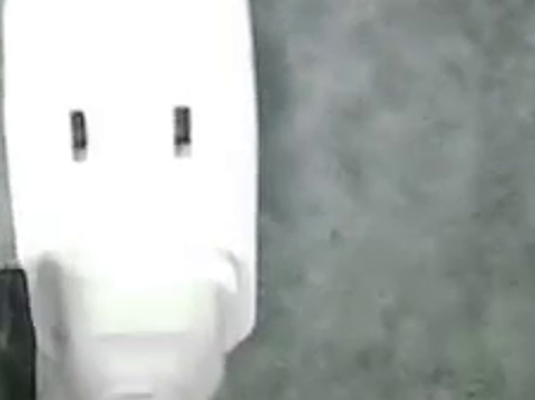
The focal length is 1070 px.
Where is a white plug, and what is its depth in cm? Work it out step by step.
Position in the image: (127, 22)
Opposite edges: (14, 216), (254, 211)
Size in pixels = sqrt((254 - 14)**2 + (216 - 211)**2) = 240 px
Actual size ~ 2.9 cm
Depth = focal length * actual size / size in pixels = 1070 * 2.9 / 240 = 12.9 cm
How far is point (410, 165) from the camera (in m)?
0.149
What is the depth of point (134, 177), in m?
0.127
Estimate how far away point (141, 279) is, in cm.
12.5
